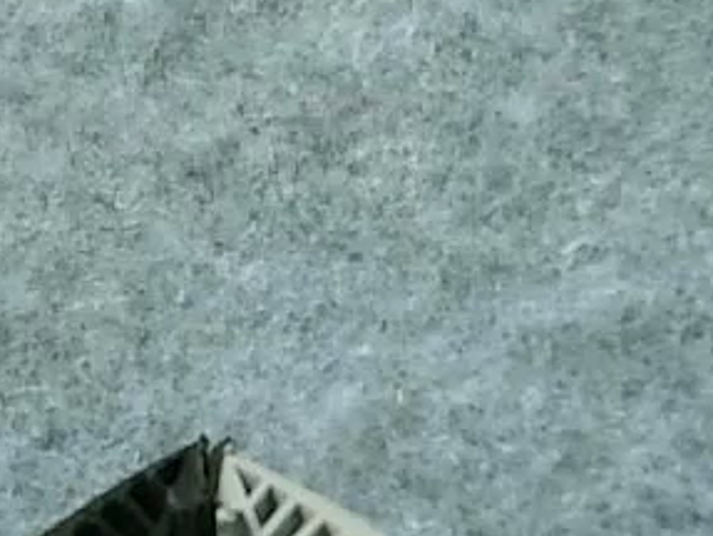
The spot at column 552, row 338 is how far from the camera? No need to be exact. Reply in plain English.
Its depth is about 0.14 meters.
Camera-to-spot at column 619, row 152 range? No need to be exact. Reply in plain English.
Depth: 0.14 meters.
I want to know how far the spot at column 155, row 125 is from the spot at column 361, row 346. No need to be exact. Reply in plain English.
Somewhere around 0.04 meters.
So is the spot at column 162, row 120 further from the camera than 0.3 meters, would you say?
nope
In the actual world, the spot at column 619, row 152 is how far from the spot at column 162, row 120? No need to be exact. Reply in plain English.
About 0.06 meters.
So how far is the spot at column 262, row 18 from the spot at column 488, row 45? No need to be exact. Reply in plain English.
Close to 0.03 meters.
